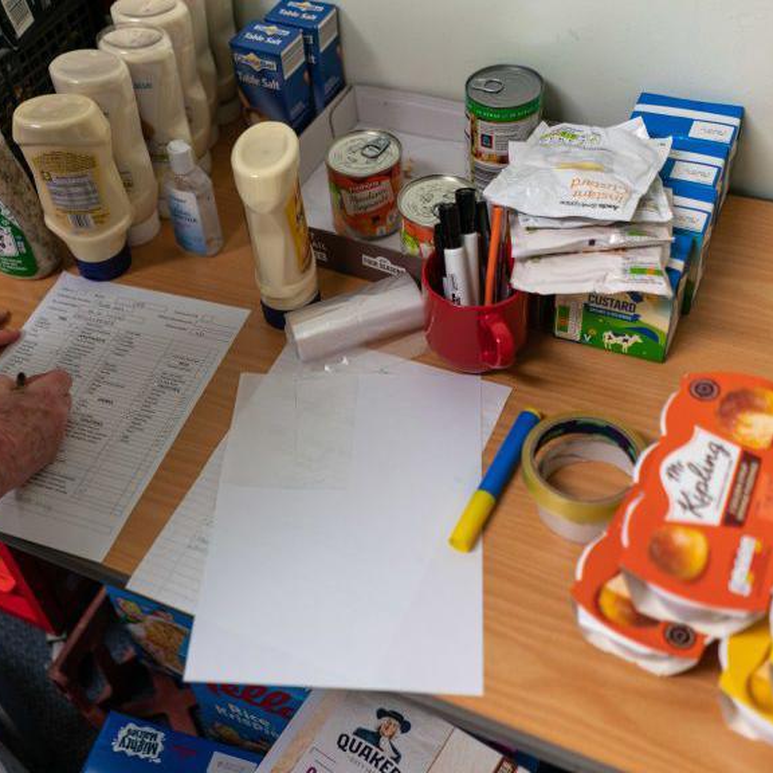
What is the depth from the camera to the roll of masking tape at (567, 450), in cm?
79.3
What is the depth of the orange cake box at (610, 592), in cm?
67.0
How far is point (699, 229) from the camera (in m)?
0.86
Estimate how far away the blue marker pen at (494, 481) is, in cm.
79.8
